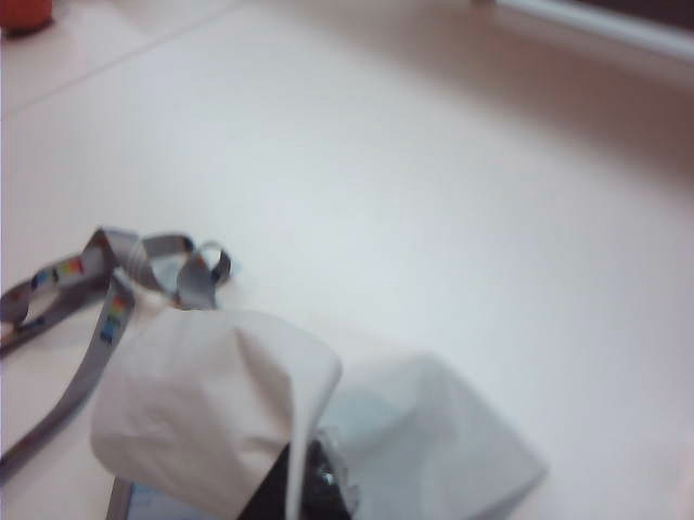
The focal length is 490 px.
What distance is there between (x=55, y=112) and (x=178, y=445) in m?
0.414

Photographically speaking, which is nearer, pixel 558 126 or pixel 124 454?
pixel 124 454

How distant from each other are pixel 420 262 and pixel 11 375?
22.2 centimetres

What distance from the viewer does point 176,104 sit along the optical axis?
0.410 metres

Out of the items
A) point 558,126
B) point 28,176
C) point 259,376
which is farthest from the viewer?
point 28,176

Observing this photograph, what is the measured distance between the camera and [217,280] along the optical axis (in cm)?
27.7

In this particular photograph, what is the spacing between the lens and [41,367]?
0.257 metres

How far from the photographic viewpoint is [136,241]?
25.7 centimetres

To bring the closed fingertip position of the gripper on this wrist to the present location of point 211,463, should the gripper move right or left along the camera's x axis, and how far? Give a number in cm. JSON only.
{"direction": "left", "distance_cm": 2.4}

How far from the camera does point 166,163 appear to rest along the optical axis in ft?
1.179

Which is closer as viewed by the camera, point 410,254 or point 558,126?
point 410,254

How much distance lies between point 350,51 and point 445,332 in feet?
0.950

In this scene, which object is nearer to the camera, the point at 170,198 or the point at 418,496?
the point at 418,496

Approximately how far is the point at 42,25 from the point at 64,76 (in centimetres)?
14.9

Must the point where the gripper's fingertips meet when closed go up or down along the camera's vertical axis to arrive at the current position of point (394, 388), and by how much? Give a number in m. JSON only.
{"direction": "down", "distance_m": 0.022}

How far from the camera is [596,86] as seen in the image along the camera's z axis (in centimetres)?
35.0

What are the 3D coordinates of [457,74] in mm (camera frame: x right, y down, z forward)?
(80, -143, 383)

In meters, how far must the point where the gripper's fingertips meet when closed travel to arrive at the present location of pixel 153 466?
0.050

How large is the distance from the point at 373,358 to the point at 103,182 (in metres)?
0.245

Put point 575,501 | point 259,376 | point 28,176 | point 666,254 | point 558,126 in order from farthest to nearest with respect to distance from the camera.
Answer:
point 28,176 → point 558,126 → point 666,254 → point 575,501 → point 259,376

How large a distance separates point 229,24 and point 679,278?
0.451 m

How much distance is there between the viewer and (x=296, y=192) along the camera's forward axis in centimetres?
32.0

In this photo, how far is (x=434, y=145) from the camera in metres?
0.332

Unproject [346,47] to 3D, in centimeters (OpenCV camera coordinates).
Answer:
(-0.6, -18.5, 43.3)

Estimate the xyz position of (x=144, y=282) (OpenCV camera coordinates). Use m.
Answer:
(-0.108, 0.012, 0.256)

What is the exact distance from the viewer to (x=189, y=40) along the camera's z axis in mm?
482

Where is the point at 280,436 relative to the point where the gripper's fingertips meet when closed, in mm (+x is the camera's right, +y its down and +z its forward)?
(-8, 3, 16)
